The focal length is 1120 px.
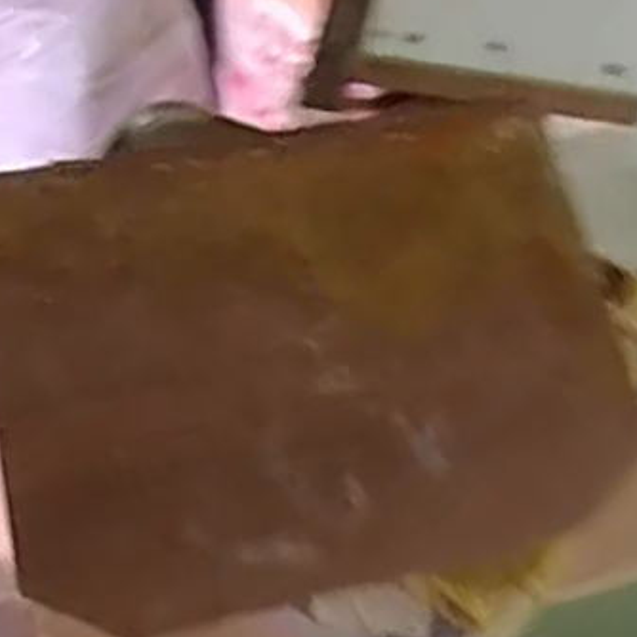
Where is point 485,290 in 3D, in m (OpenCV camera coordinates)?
(0.044, -0.007, 0.291)

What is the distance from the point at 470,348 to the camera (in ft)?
0.935

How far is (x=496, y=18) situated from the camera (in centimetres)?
45.0

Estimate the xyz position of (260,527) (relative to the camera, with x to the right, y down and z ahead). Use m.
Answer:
(-0.013, 0.049, 0.265)

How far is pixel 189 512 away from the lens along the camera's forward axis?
0.265 m

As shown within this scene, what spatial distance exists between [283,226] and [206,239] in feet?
0.066

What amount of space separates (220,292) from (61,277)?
3.9 centimetres

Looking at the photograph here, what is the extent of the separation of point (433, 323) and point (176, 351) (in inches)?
2.59

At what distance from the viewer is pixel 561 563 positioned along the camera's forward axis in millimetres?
511

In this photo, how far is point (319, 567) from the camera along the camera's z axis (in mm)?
263

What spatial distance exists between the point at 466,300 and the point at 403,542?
6.6 cm

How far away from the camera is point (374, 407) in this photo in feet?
0.911

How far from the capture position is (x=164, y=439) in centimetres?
27.2

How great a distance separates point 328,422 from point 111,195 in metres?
0.080

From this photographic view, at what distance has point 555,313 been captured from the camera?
0.287m

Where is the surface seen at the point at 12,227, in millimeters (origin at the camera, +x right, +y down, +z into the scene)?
(-77, -23, 288)

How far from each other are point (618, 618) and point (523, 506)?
269 millimetres

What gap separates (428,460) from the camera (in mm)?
271
